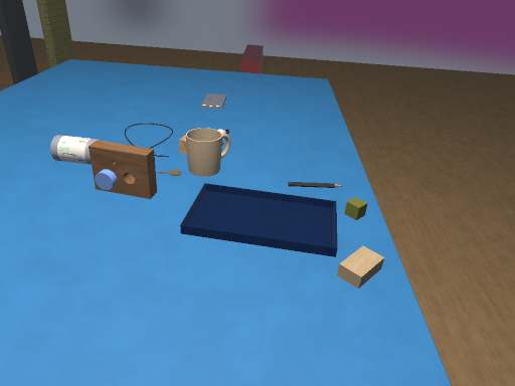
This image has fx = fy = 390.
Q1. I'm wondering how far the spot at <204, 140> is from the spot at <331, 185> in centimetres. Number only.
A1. 28.8

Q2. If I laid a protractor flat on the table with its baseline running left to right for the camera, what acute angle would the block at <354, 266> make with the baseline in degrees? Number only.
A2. 45

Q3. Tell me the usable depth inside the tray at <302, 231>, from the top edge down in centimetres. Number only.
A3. 1.4

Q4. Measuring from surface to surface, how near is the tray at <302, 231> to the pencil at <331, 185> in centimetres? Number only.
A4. 6.0

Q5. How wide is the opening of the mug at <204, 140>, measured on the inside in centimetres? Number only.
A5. 7.0

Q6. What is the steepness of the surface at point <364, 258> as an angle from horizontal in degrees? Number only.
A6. 0

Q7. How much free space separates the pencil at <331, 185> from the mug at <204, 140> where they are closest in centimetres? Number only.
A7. 15.0

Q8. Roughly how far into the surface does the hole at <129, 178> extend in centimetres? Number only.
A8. 2.5

